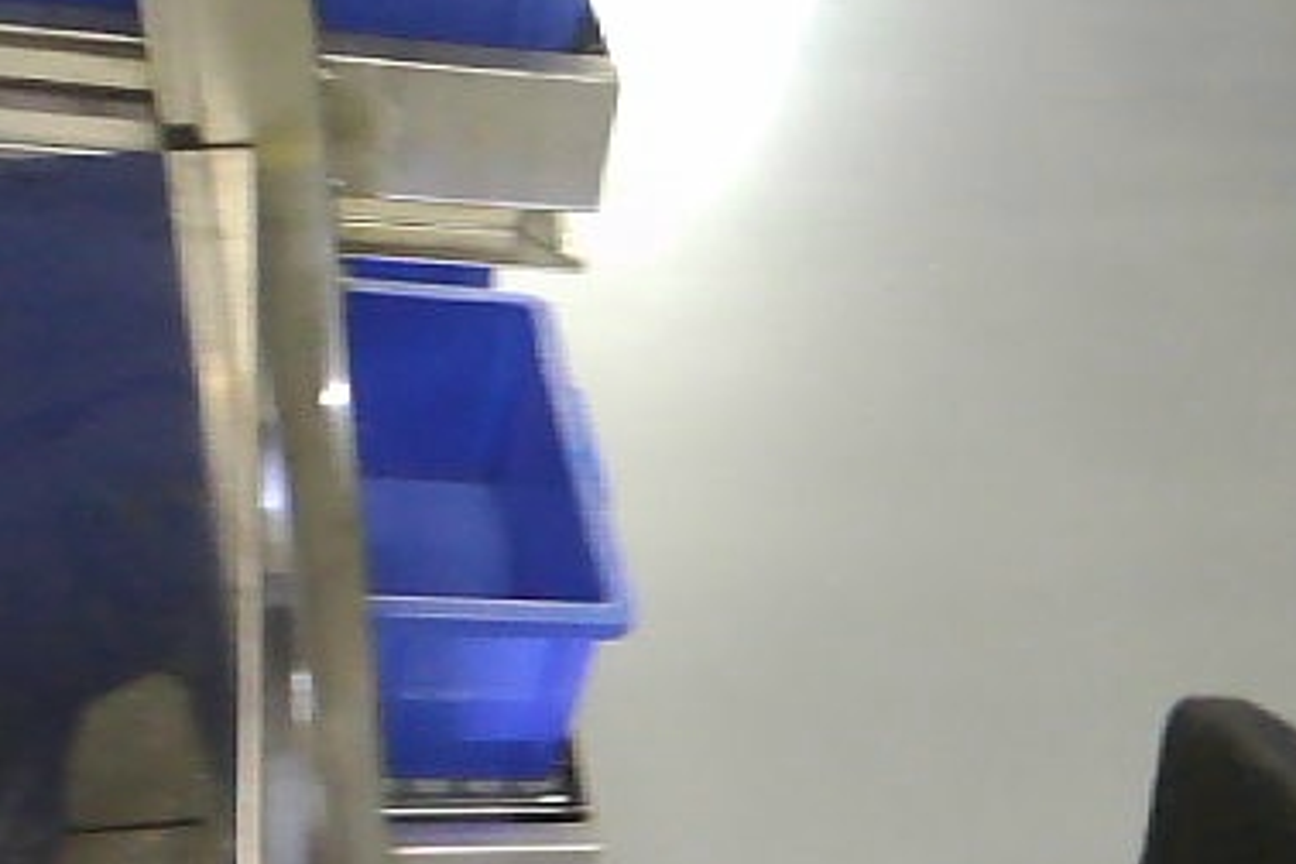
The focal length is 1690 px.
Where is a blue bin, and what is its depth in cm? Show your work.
Pixel: (495, 567)
Edges: (473, 293), (515, 782)
Size in the image = √((515 − 473)² + (782 − 293)²) = 491 px
Physical size ≈ 37.3 cm
Depth = focal length × physical size ÷ size in the image = 1690 × 37.3 ÷ 491 = 128.4 cm
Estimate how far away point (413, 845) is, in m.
1.156
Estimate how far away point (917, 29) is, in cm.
252.3
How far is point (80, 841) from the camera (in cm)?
39.6
